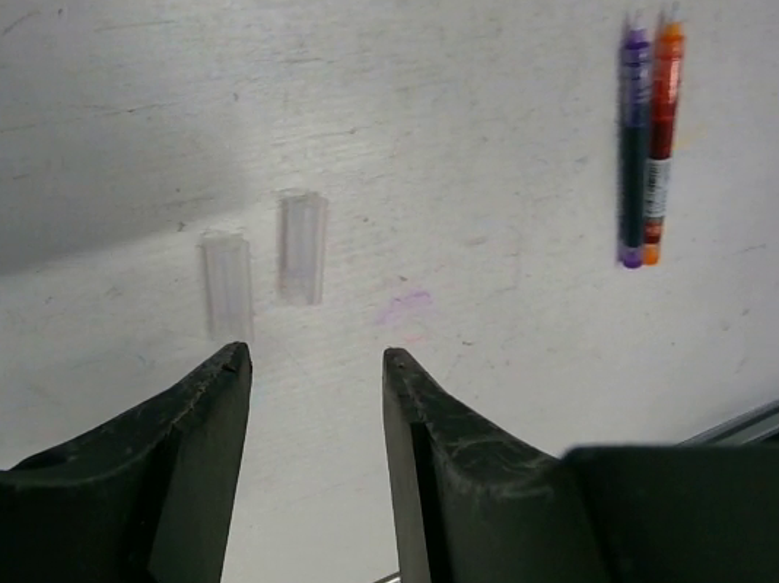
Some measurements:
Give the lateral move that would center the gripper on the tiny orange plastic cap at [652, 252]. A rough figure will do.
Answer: Roughly 0.16 metres to the right.
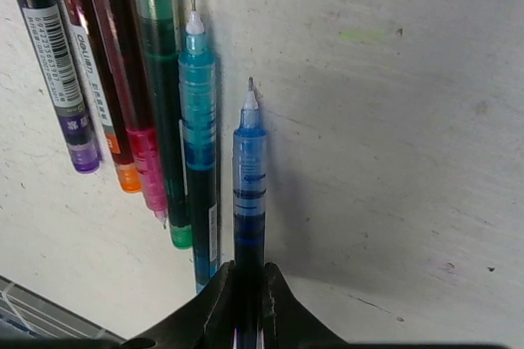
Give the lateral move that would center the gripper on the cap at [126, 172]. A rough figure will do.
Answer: Roughly 0.04 metres to the left.
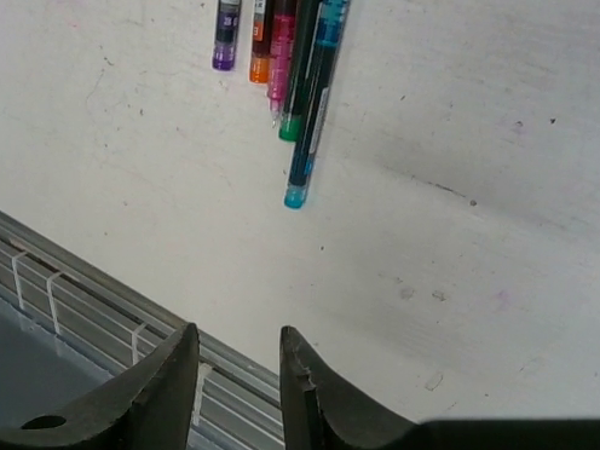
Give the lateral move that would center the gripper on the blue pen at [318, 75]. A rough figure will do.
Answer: Roughly 0.03 metres to the right.
